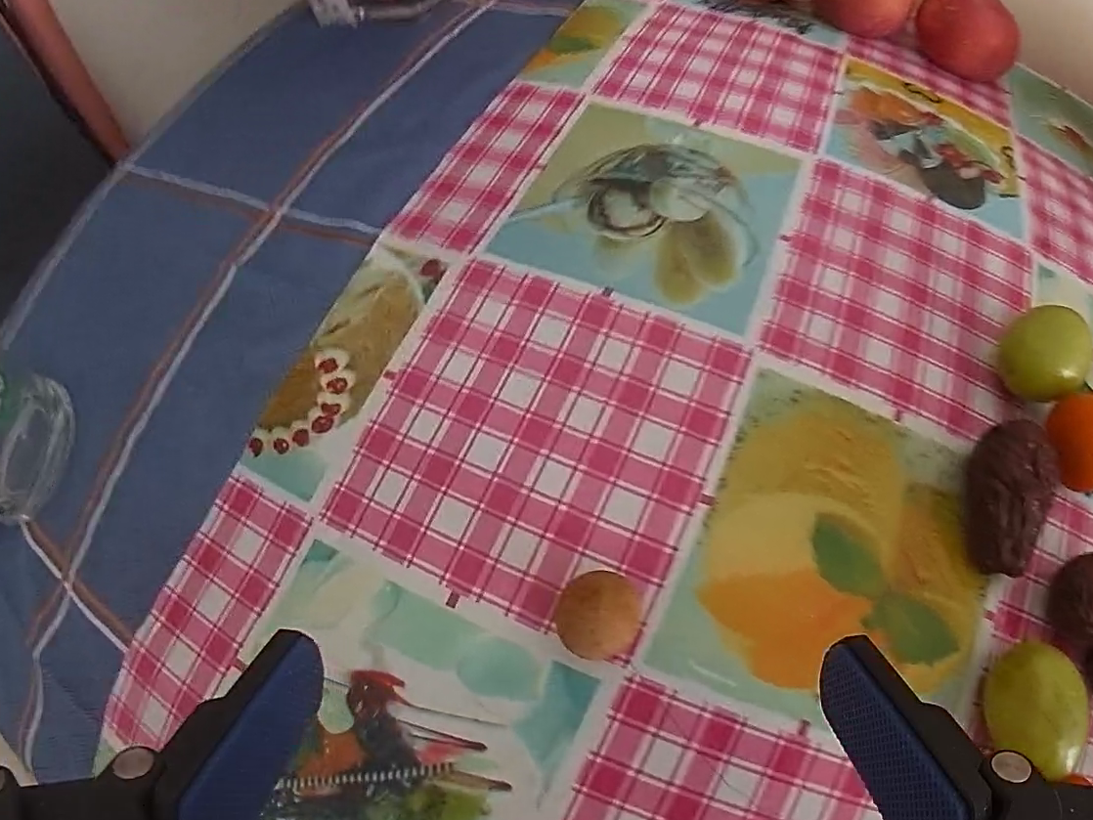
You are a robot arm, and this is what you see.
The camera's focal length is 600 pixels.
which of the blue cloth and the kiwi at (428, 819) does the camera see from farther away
Looks like the blue cloth.

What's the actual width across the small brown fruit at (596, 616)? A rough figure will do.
I'd estimate 3 cm.

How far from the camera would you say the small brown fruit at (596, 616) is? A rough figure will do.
Roughly 17 cm.

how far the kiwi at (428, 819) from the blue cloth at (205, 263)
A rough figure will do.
The distance is about 28 cm.

